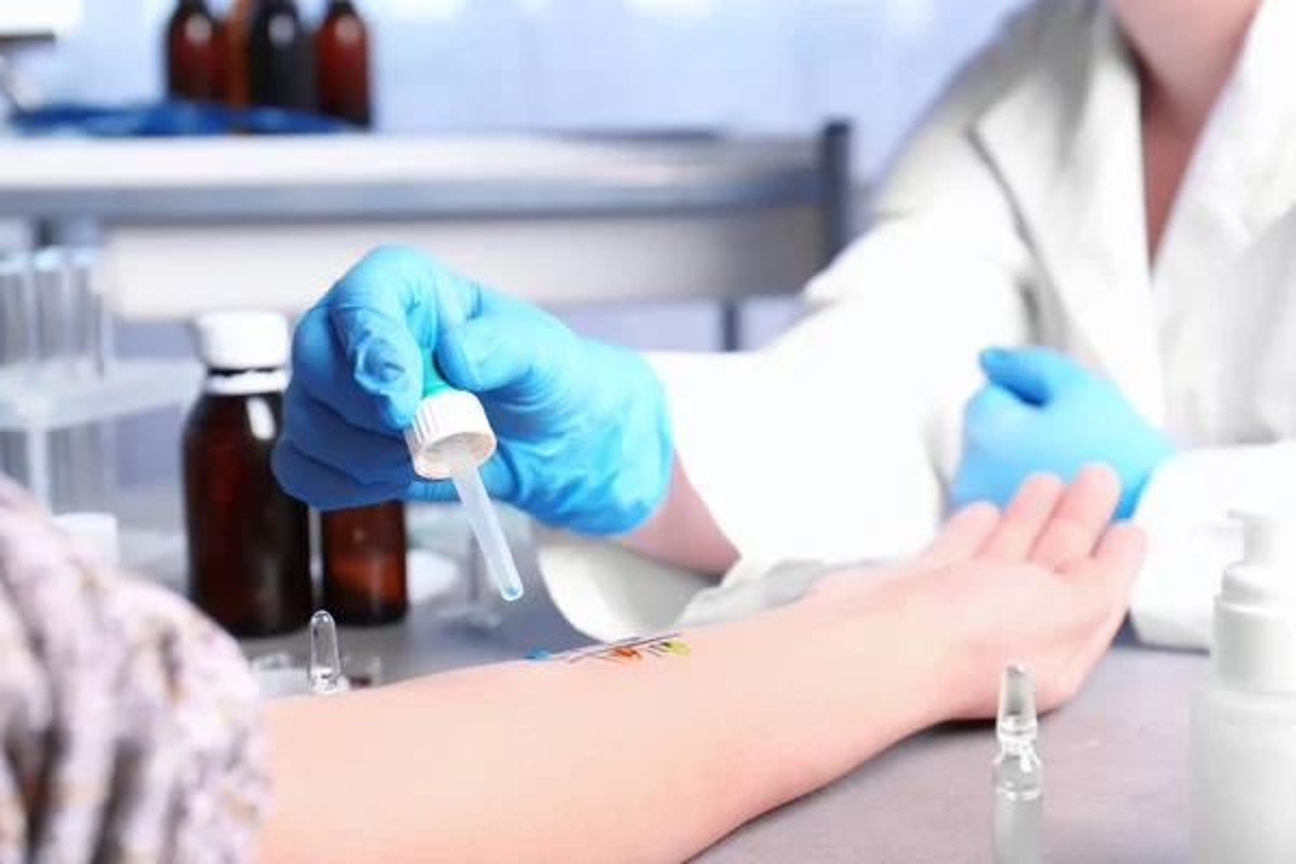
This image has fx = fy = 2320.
**Estimate depth: the brown bottle in background @ [245, 484].**
38.1 inches

**distance camera the surface at [1037, 636]**
33.0 inches

**What's the z-distance of the white bottle cap @ [243, 340] from the camera?**
37.5 inches

**Give the depth of the blue latex glove @ [491, 355] relative to the camera.**
34.0 inches

**what depth is the surface at [584, 383] at**
36.9 inches

**I need to know which is nearer the camera, the surface at [646, 586] or the surface at [1016, 122].**
The surface at [646, 586]

